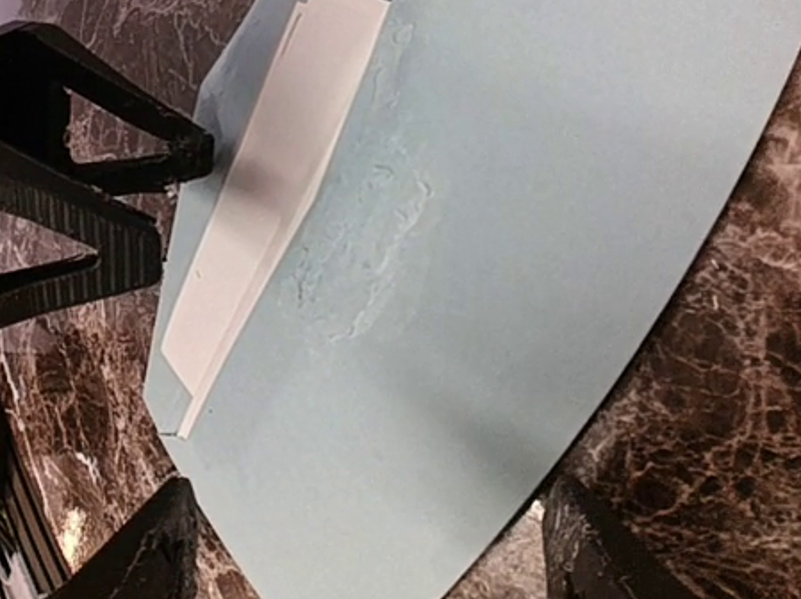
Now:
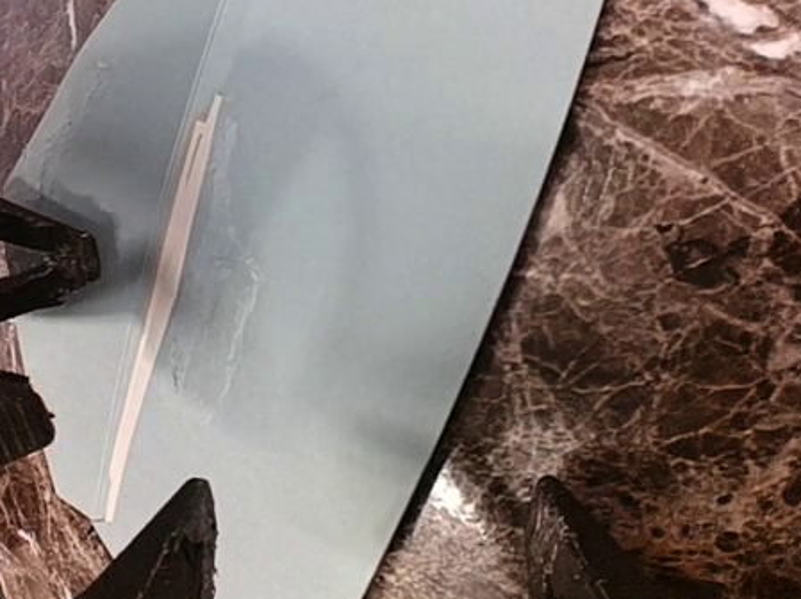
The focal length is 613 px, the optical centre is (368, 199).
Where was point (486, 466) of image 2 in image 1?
[701, 464]
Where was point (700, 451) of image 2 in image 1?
out of view
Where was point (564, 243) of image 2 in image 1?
out of view
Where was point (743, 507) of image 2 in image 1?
out of view
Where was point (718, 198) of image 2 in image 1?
out of view
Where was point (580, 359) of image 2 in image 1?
out of view
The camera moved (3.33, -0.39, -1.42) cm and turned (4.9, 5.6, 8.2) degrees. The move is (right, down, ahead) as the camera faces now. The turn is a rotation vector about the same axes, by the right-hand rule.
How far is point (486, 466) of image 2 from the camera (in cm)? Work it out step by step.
Same point in image 1: (701, 464)
Lens distortion: too large to triangulate
Depth by eye ≈ 10.3 cm
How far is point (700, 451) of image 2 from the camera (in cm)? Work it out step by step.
Same point in image 1: out of view, so can't triangulate
Depth by eye ≈ 8.0 cm
